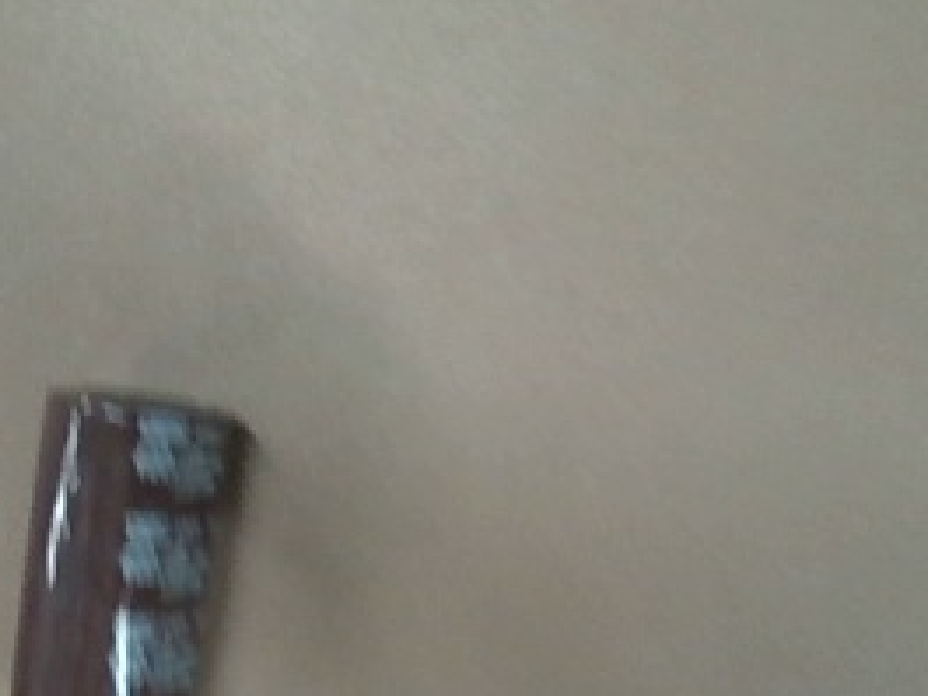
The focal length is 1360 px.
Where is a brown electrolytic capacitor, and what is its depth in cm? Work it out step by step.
Pixel: (138, 473)
Endpoints: (26, 576), (206, 602)
Size in the image = sqrt((206 - 26)**2 + (602 - 576)**2) = 182 px
Physical size ~ 2.9 cm
Depth = focal length * physical size / size in the image = 1360 * 2.9 / 182 = 21.7 cm
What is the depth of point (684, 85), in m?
0.217
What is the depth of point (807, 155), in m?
0.214
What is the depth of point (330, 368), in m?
0.229
